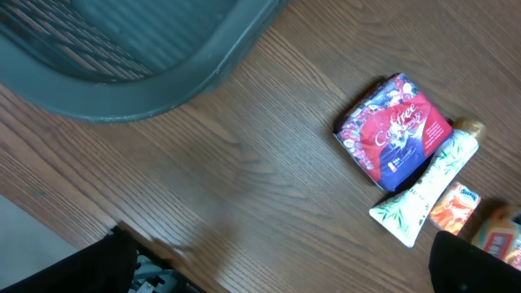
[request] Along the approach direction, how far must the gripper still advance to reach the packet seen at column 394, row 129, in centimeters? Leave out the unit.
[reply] 28.1
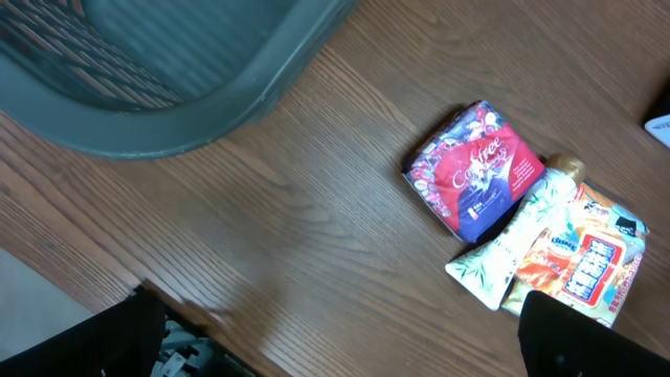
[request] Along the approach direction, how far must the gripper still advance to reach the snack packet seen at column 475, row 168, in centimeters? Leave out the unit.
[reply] 28.4
